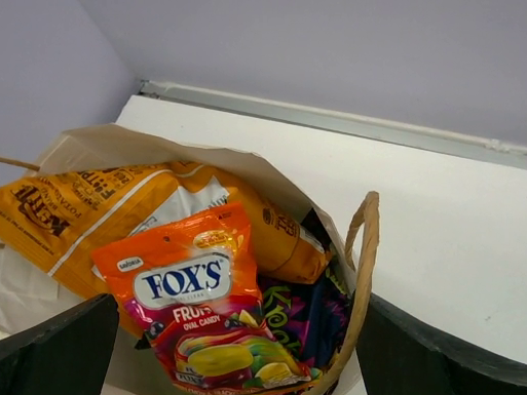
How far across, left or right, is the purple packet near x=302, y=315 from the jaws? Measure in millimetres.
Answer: right by 49 mm
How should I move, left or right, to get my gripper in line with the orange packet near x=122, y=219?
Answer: left
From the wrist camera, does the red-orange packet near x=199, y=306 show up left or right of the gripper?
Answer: left
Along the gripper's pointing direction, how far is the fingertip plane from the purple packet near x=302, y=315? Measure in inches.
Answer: about 3.3 in
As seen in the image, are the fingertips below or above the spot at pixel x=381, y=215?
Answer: below
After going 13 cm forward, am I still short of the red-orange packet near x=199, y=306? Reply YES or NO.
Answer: NO
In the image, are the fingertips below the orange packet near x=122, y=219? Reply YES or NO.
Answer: YES
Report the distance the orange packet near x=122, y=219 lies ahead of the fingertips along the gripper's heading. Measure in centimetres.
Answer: about 13.2 cm
